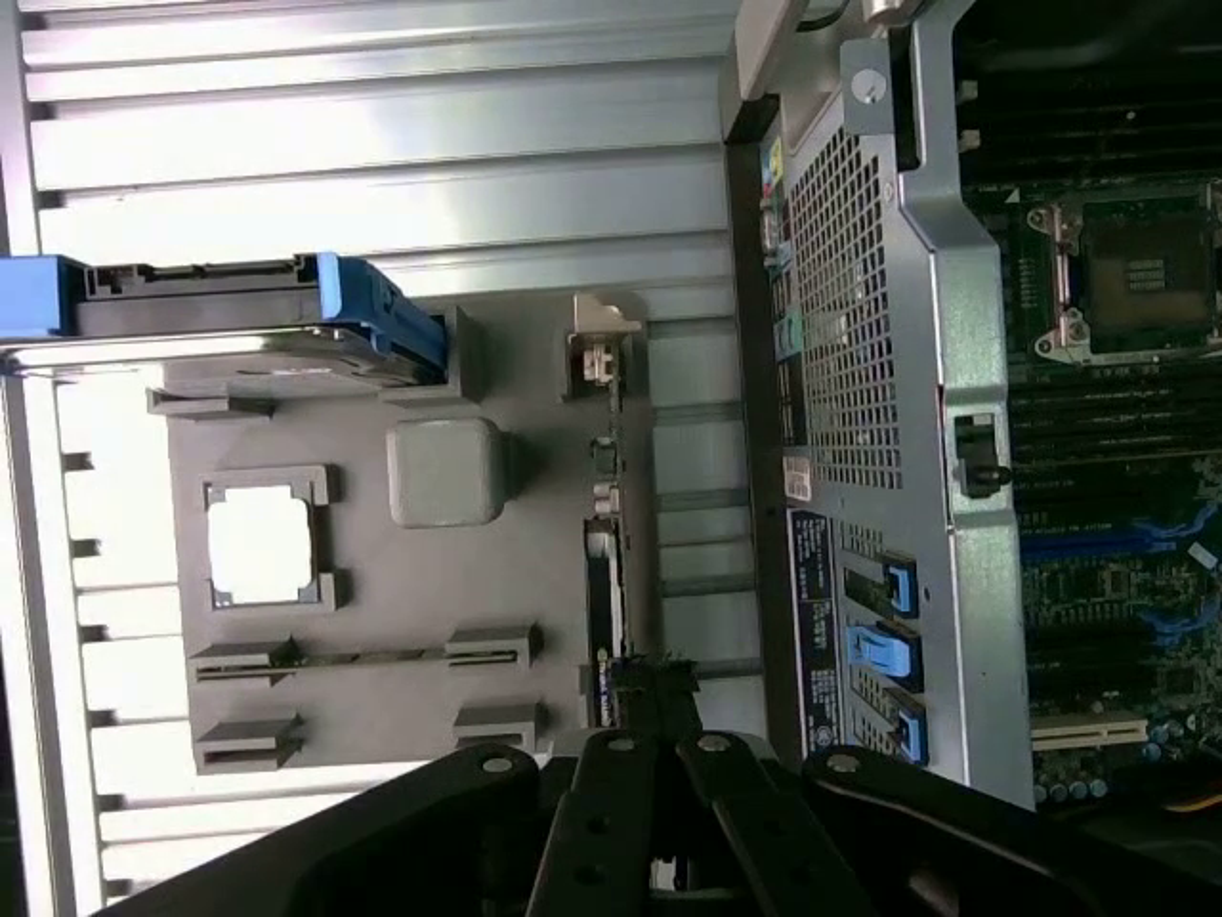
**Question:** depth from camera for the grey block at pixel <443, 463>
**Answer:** The camera sees the grey block at pixel <443, 463> at a depth of 20.0cm.

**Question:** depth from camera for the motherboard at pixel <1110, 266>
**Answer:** The camera sees the motherboard at pixel <1110, 266> at a depth of 32.6cm.

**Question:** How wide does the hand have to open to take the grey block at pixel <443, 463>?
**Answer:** To grasp the grey block at pixel <443, 463>, the gripper must open about 3.1cm.

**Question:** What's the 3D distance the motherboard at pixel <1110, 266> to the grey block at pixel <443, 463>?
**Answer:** The straight-line distance between the motherboard at pixel <1110, 266> and the grey block at pixel <443, 463> is 30.5cm.

